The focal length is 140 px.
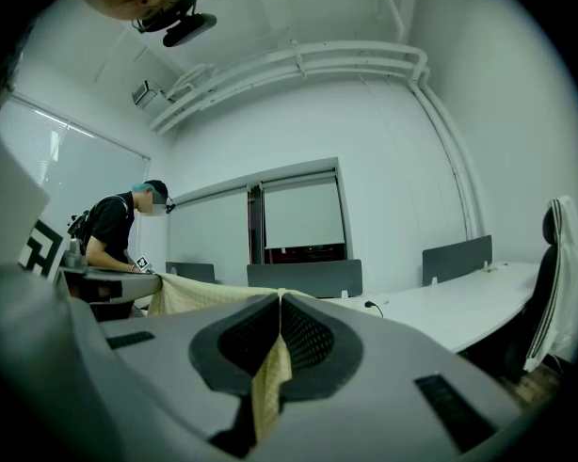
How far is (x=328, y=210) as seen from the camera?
1166 mm

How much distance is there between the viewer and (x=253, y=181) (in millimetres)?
1272

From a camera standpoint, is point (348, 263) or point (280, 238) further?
point (280, 238)

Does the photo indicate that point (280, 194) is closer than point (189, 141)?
Yes

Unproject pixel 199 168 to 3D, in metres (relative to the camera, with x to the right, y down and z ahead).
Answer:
(-0.993, -0.683, 1.334)

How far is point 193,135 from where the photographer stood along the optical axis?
145.0 cm

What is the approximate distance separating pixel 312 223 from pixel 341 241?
28.2 cm

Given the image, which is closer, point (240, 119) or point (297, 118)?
point (297, 118)

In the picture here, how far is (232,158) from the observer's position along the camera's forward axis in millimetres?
1231

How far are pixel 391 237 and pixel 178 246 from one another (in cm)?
215.4

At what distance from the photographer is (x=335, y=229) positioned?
3.750 ft

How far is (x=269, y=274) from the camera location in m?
0.97

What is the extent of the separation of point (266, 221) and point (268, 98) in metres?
1.38

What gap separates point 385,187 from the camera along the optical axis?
0.90 m

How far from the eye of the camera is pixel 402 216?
85.5cm

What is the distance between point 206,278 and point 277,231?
762 mm

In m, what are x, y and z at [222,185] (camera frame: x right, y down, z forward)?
(-0.658, -0.447, 1.295)
